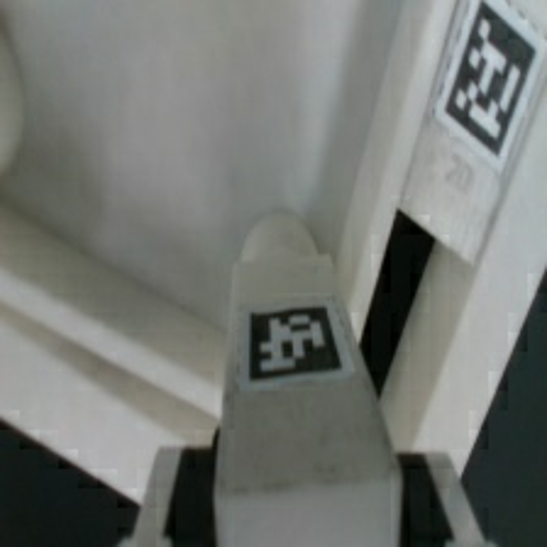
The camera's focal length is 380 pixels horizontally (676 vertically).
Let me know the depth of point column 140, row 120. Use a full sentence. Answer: In this image, the depth of point column 140, row 120 is roughly 13.9 cm.
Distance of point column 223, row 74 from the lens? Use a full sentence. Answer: Point column 223, row 74 appears at a camera distance of 13.7 cm.
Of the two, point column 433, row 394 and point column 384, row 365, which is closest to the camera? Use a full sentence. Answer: Comparing point column 433, row 394 and point column 384, row 365, the smaller distance from the camera belongs to point column 433, row 394.
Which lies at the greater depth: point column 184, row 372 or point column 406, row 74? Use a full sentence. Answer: Checking point column 184, row 372 against point column 406, row 74, the farther from the camera turns out to be point column 184, row 372.
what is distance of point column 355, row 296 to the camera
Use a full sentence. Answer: The distance from the camera to point column 355, row 296 is 12.5 cm.
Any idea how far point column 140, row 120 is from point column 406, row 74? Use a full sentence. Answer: The distance separating point column 140, row 120 and point column 406, row 74 is roughly 9.1 cm.
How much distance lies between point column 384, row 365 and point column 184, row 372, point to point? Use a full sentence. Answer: In the real scene, point column 384, row 365 and point column 184, row 372 are separated by 8.2 cm, point to point.
